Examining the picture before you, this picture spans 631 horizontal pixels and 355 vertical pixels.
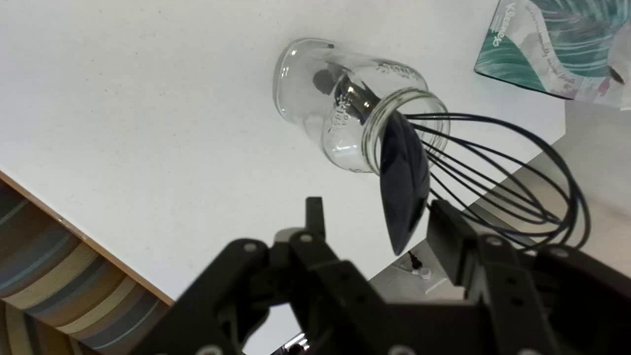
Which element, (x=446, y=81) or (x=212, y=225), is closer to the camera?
(x=212, y=225)

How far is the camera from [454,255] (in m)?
0.140

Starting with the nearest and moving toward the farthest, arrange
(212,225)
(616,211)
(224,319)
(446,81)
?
(224,319)
(212,225)
(446,81)
(616,211)

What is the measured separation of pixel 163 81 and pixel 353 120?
0.186m

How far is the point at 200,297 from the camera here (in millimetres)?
93

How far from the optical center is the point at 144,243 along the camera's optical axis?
0.385 m

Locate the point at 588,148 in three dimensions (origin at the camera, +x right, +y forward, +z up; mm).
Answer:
(653, 865, 75)

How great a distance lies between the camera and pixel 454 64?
1.457 ft

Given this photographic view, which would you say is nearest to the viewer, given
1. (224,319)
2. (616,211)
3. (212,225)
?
(224,319)

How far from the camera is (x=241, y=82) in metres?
0.350

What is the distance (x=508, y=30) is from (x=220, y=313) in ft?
1.465

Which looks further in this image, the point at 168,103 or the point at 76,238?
the point at 76,238

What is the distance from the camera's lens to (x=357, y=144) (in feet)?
0.801

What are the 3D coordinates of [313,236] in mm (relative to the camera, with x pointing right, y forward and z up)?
(0, 125, -20)

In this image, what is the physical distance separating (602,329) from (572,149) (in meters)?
0.990

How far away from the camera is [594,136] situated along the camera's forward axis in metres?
0.841

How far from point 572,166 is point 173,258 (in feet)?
3.199

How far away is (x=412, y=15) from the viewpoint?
39.3 cm

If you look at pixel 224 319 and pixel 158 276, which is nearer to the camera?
pixel 224 319

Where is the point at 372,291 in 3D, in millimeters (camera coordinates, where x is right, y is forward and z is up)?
(15, 91, -28)

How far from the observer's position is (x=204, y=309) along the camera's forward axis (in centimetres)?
8.9

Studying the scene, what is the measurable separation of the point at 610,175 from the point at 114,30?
101.8 cm

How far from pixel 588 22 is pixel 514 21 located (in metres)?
0.081
